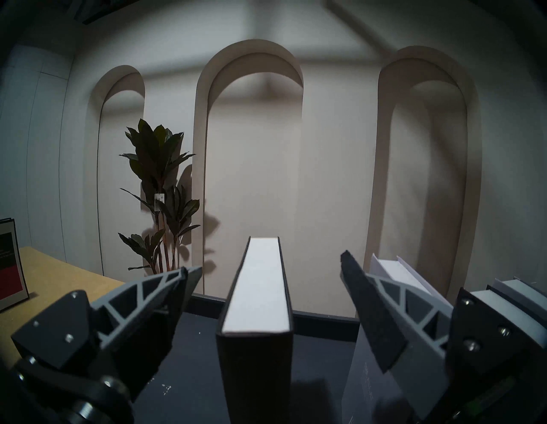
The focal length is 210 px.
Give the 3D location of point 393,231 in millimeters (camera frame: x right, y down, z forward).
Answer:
(922, 142, 1507)

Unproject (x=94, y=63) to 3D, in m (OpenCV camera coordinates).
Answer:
(-1.790, -1.516, 1.612)

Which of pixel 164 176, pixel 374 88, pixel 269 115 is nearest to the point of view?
pixel 374 88

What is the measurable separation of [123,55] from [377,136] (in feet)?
7.60

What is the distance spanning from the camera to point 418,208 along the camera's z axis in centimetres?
145.1

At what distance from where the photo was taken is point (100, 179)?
1945 millimetres

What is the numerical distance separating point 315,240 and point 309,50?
1312 mm

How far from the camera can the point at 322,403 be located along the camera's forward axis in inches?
10.77

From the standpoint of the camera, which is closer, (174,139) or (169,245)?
(174,139)

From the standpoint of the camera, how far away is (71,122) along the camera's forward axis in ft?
5.64

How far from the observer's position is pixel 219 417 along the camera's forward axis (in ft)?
0.78

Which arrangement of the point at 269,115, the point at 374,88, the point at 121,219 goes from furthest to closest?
the point at 121,219, the point at 269,115, the point at 374,88

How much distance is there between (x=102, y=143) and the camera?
6.219 ft

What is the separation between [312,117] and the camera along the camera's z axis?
134.3cm

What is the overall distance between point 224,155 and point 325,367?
1.61 m

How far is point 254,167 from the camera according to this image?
1647 millimetres

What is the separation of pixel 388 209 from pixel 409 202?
0.565ft

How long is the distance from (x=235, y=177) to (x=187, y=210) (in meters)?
0.46

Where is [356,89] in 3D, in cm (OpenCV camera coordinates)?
(56.2, -81.3, 126.8)

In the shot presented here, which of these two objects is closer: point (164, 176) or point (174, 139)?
point (174, 139)

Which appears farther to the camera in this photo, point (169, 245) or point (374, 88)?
point (169, 245)

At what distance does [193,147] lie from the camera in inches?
60.22

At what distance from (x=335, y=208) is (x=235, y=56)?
1.42 m
